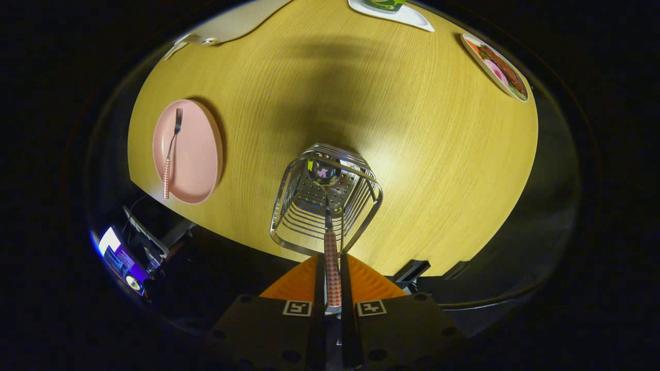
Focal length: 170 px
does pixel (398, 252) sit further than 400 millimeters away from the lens Nope.
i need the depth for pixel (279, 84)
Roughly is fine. 165 millimeters.
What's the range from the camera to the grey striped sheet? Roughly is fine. Not in view.
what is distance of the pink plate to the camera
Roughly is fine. 217 millimeters.
